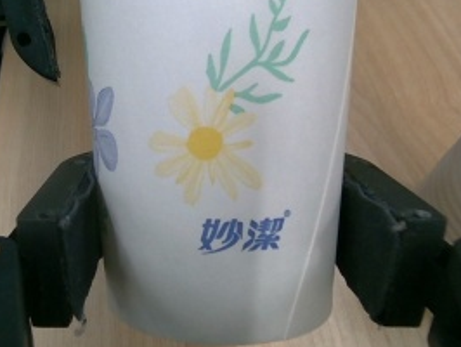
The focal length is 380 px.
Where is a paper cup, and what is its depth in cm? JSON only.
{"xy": [219, 26], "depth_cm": 6.5}
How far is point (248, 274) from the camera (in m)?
0.076
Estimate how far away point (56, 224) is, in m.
0.067
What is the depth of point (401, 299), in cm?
7.1
